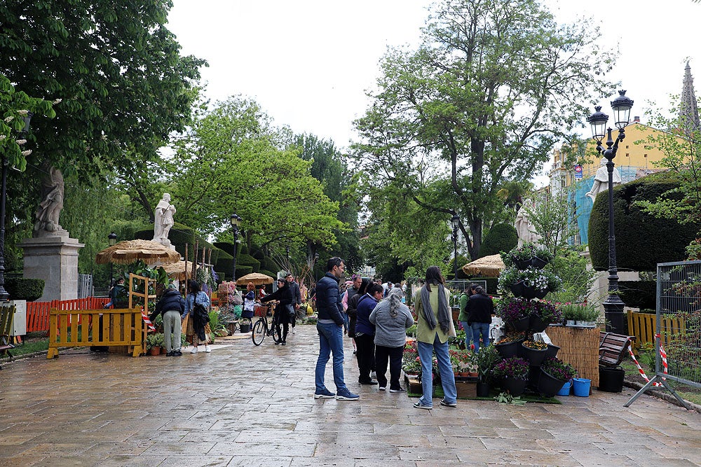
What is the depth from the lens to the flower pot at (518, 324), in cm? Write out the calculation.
Edges: (507, 323), (530, 323)
Actual size parallel to the image plane ≈ 33.1 cm
Size in the image = 530 − 507 = 23 px
Focal length ≈ 630 px
Distance from the camera = focal length × actual size ÷ size in the image = 630 × 33.1 ÷ 23 = 906.7 cm
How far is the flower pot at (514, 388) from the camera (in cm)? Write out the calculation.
Edges: (502, 382), (526, 382)
Actual size parallel to the image plane ≈ 33.9 cm
Size in the image = 526 − 502 = 24 px
Distance from the camera = focal length × actual size ÷ size in the image = 630 × 33.9 ÷ 24 = 889.9 cm
